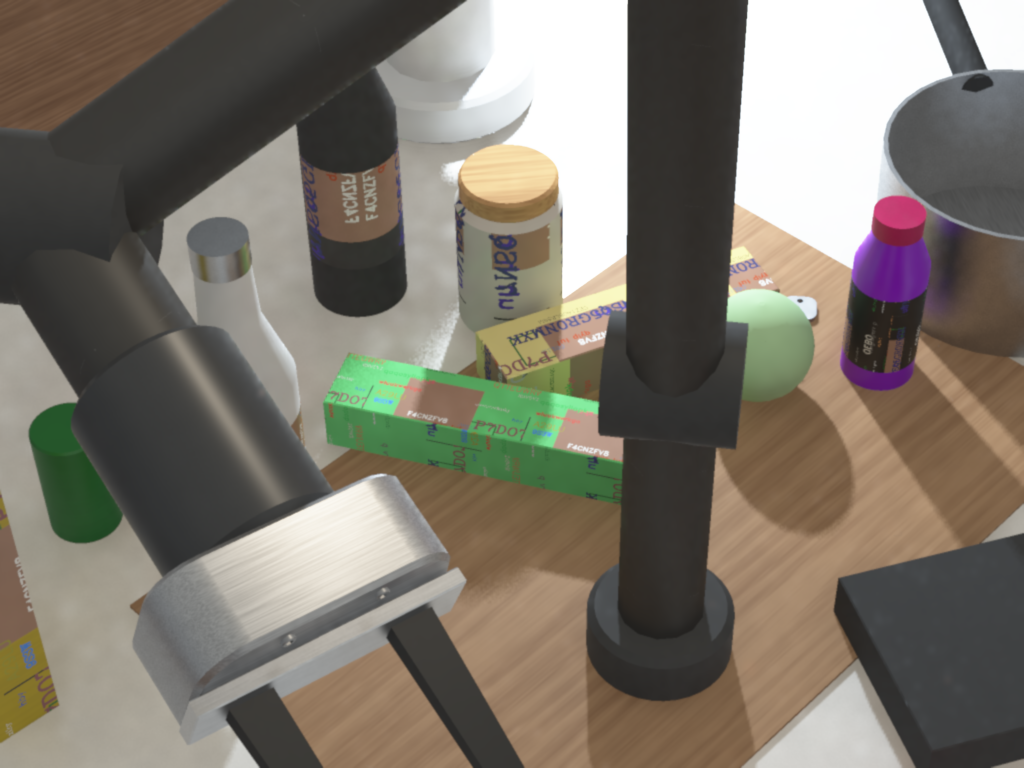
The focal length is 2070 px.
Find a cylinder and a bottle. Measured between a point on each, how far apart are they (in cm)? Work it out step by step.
Cylinder: pixel (70, 480), depth ≈ 113.3 cm
Bottle: pixel (887, 297), depth ≈ 119.4 cm
Gap across the image ≈ 47.0 cm
Depth gap = 119.4 - 113.3 = 6.1 cm
Distance = √(gap across the image² + depth gap²) = √(47.0² + 6.1²) = 47.4 cm
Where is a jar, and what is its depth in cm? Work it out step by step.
Position in the image: (508, 235)
Edge pixels: (506, 144), (513, 319)
Apparent size = √((513 - 506)² + (319 - 144)²) = 175 px
True size ≈ 10.6 cm
Depth = focal length × true size / apparent size = 2070 × 10.6 / 175 = 125.4 cm
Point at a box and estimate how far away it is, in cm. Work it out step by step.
Position in the image: (473, 427)
Edge pixels: (468, 472), (487, 380)
Apparent size = √((487 - 468)² + (472 - 380)²) = 94 px
True size ≈ 5.5 cm
Depth = focal length × true size / apparent size = 2070 × 5.5 / 94 = 121.1 cm
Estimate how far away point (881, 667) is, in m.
1.068
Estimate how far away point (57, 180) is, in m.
0.673
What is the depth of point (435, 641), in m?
0.650
